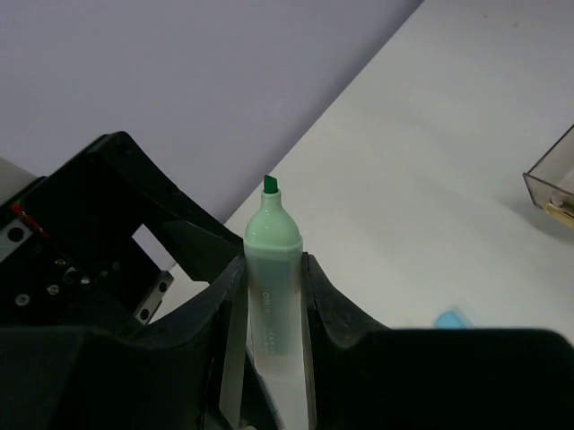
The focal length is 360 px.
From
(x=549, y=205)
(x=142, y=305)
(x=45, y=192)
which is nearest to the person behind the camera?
(x=45, y=192)

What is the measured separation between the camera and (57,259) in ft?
0.56

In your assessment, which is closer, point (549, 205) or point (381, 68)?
point (549, 205)

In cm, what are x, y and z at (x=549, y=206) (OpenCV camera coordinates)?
(23.2, -1.0, 31.2)

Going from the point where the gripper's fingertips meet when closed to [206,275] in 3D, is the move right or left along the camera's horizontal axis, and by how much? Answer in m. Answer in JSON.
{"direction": "left", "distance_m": 0.044}

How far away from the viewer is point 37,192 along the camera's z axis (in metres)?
0.16

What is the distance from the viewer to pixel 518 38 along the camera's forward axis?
442 millimetres

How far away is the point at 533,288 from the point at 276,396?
315 millimetres

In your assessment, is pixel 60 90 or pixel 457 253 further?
pixel 60 90

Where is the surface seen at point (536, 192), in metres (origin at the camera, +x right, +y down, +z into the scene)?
(0.230, -0.024, 0.325)

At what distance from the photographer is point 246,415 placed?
0.44 metres

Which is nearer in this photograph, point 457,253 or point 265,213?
point 265,213

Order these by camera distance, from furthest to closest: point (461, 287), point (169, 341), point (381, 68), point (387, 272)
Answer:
point (381, 68), point (387, 272), point (461, 287), point (169, 341)

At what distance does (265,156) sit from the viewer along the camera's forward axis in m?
0.66

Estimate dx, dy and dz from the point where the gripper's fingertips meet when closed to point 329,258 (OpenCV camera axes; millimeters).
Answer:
(61, 37, 335)

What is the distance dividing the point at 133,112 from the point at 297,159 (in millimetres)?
266

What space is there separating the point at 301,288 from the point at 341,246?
34.9cm

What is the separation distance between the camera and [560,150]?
0.33m

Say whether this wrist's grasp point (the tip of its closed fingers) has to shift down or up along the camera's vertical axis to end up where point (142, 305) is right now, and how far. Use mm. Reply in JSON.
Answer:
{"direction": "down", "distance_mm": 31}

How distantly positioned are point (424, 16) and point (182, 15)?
1.233ft

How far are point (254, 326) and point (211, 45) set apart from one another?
18.40 inches

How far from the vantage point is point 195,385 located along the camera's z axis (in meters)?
0.06

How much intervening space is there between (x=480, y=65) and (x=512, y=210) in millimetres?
215

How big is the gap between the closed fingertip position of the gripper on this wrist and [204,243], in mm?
58

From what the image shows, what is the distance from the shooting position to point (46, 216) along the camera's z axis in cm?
15.9

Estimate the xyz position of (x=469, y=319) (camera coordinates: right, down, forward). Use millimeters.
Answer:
(179, 101, 347)

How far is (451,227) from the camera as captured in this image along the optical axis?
0.40 metres
